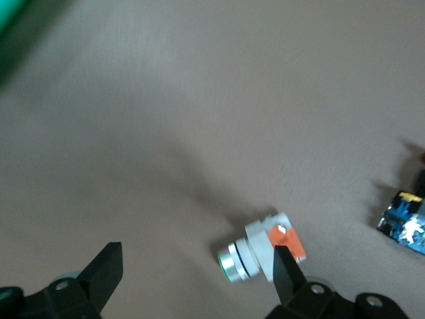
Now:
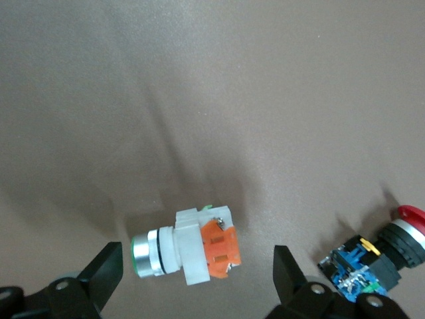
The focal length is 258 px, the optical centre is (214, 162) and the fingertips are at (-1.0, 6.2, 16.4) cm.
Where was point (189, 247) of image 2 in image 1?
[263, 251]
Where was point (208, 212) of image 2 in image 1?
[269, 220]
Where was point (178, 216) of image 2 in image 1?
[247, 229]
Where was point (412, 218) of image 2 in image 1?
out of view
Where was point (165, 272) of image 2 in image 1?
[250, 276]
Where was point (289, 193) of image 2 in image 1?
[323, 181]
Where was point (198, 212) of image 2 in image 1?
[262, 222]
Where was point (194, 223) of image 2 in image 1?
[262, 231]
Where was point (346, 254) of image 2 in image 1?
[396, 210]
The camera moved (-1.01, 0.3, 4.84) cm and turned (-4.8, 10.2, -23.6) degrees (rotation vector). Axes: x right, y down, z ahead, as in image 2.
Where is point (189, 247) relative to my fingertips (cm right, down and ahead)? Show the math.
Same point in image 1: (263, 251)
Lens distortion: small
Without the rotation = (263, 251) rotated by (4.8, -10.2, 23.6) degrees = (183, 230)
Shift in y = 230 - 247 = -17 px
Pixels from centre = 230 - 162 = 68 px
Depth = (focal length * move down - pixels from centre * move ahead) / shift = (258 * 0.3 - 68 * 4.84) / (-17) = (77.4 - 329.12) / (-17) = -251.72 / (-17) = 14.8 cm
Right of the camera = (x - centre x) * depth / focal length = (189 - 214) * 14.8 / 258 = -1.4 cm
Down from the camera = (y - centre y) * depth / focal length = (247 - 162) * 14.8 / 258 = 4.9 cm
Offset = (right, down, depth) - fingertips = (-1.4, 4.9, 14.8) - (-1.0, 6.2, 16.4) = (-0.4, -1.3, -1.6) cm
Between the fingers? maybe
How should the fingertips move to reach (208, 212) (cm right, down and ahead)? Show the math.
Same point in image 1: (269, 220)
Lens distortion: small
Without the rotation = (269, 220) rotated by (4.8, -10.2, 23.6) degrees = (201, 205)
Shift in x = 201 - 208 = -7 px, too small to triangulate
Depth by eye ~ 15.2 cm
Right of the camera = (x - centre x) * depth / focal length = (208 - 214) * 15.2 / 258 = -0.4 cm
Down from the camera = (y - centre y) * depth / focal length = (212 - 162) * 15.2 / 258 = 2.9 cm
Offset = (right, down, depth) - fingertips = (-0.4, 2.9, 15.2) - (-1.0, 6.2, 16.4) = (0.6, -3.3, -1.2) cm
Between the fingers? no
